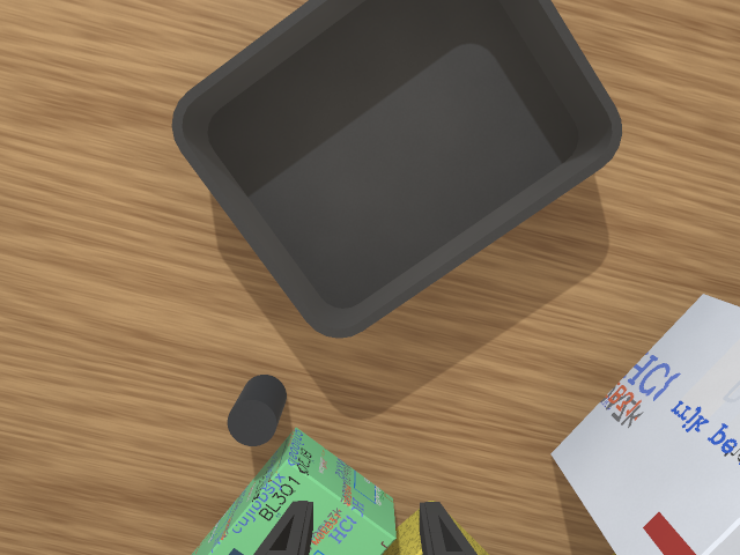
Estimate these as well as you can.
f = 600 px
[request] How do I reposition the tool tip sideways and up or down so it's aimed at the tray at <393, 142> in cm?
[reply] Right by 1.0 cm; up by 11.0 cm
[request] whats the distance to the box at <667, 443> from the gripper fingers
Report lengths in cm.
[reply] 10.2 cm
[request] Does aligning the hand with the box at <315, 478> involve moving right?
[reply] No
